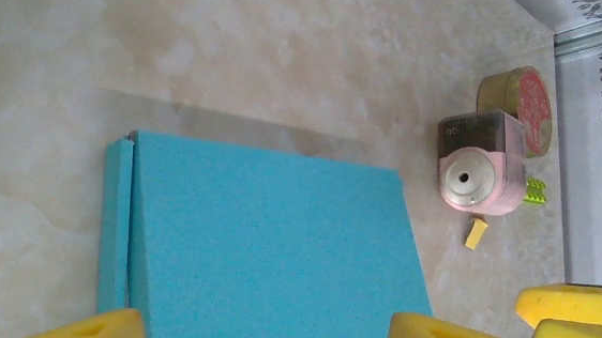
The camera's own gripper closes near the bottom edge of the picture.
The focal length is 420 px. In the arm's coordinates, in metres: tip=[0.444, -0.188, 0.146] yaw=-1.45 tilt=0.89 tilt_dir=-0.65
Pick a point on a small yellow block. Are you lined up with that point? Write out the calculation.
Small yellow block: pixel (480, 226)
Where the gripper would land, going straight down: (81, 282)
Error right in the image ~ 0.364 m
Error up in the image ~ 0.031 m
Image right, in the arm's axes = (cos(yaw), sin(yaw)) = (cos(-1.45), sin(-1.45)) = (0.121, -0.993)
Image up, in the arm's axes = (-sin(yaw), cos(yaw)) = (0.993, 0.121)
Move = error right * image right + error up * image up = 0.364 * (0.121, -0.993) + 0.031 * (0.993, 0.121) = (0.075, -0.358) m
Goal = tip + move = (0.444, -0.188) + (0.075, -0.358) = (0.519, -0.546) m
Length of the move = sqrt(0.075**2 + (-0.358)**2) = 0.366 m
Lined up (within 0.02 m)? 0.366 >= 0.02, so no
